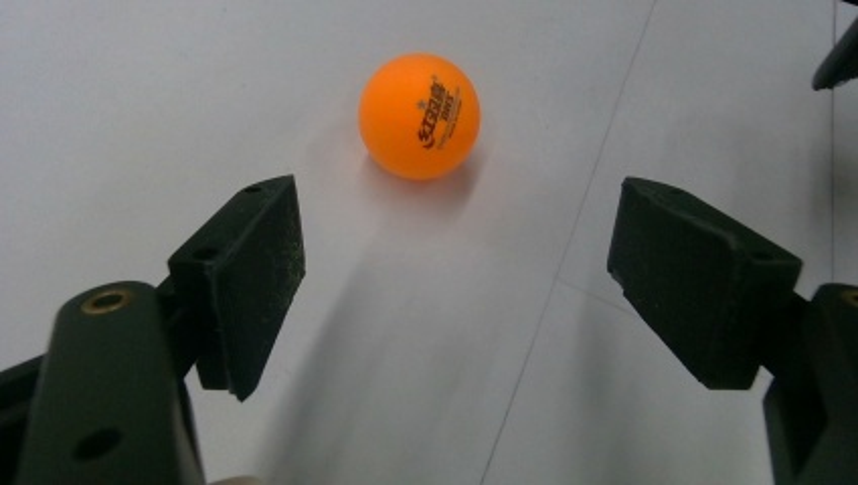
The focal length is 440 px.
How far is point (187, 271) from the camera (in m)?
0.07
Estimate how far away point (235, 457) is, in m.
0.11
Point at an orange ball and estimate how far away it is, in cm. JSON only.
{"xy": [417, 114], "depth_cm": 12.6}
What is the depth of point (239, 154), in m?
0.15
